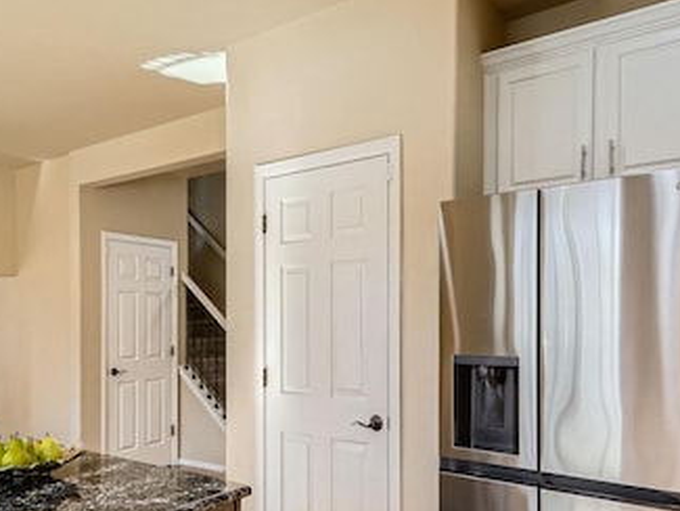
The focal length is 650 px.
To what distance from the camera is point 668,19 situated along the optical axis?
2.37m

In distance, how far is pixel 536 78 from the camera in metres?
2.66

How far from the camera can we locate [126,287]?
17.9 ft

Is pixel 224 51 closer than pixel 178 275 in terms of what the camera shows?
Yes

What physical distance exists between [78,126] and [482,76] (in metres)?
3.09

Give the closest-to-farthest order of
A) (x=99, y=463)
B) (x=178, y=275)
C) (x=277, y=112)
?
1. (x=99, y=463)
2. (x=277, y=112)
3. (x=178, y=275)

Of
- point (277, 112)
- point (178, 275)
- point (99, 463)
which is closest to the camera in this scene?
point (99, 463)

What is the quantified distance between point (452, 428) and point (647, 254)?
857 mm

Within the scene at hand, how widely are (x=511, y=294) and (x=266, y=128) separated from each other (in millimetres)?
1587

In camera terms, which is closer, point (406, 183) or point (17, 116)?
point (406, 183)

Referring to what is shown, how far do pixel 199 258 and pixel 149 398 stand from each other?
6.04ft

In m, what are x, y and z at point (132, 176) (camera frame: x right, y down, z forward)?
(-1.59, -0.58, 5.03)

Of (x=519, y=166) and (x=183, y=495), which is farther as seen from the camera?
(x=519, y=166)

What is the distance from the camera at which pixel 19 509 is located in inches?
59.2

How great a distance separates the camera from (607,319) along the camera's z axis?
2.01m

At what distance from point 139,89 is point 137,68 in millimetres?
317

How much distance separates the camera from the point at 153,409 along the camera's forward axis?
5546 millimetres

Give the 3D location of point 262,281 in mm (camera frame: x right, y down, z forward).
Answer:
(-383, 139, 3173)

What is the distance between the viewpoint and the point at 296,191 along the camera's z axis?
3.10 meters

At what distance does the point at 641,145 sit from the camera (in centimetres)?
239

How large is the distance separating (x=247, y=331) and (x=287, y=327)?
0.89ft

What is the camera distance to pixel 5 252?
5731mm

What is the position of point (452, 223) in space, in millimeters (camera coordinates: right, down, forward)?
(398, -104, 2354)
